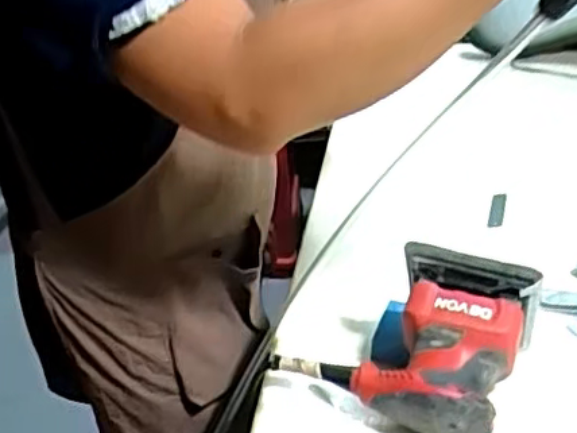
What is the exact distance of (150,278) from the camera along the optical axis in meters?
0.750

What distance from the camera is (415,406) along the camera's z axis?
1.989 feet

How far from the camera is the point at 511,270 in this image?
2.030 ft

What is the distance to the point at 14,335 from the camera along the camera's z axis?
6.740ft

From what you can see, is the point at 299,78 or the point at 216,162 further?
the point at 216,162

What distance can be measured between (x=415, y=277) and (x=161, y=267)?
24.4 centimetres

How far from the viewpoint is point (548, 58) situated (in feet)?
4.323

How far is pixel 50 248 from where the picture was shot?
73.8 centimetres

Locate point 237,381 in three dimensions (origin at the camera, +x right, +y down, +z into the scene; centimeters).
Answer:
(-5.4, 17.5, 84.2)

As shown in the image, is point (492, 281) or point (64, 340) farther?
point (64, 340)

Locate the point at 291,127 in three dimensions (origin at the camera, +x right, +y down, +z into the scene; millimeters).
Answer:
(2, -57, 508)

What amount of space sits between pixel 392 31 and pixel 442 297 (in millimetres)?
243

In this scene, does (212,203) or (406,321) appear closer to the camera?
(406,321)

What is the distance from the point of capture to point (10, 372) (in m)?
2.053

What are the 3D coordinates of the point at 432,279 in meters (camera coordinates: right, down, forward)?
(0.117, 0.052, 0.645)

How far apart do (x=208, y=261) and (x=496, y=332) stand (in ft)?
0.963

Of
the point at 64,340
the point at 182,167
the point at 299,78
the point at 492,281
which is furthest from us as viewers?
the point at 64,340

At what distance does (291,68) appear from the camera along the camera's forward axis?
0.451 metres

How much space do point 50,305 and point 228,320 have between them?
17.6 centimetres

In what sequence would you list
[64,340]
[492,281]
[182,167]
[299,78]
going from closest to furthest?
1. [299,78]
2. [492,281]
3. [182,167]
4. [64,340]

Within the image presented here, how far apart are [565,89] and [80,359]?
88.8 cm

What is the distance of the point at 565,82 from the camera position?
1.298 m

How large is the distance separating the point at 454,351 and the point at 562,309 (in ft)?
0.705
